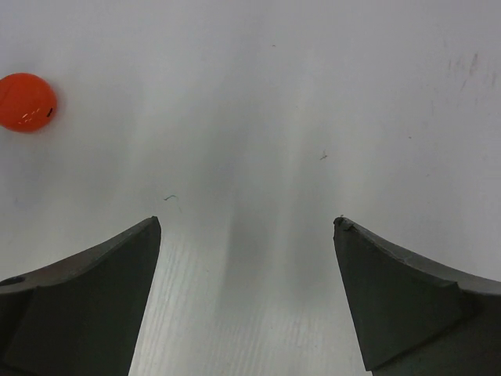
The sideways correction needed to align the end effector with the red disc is 7 inches to the left.
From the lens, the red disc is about 9 inches away.
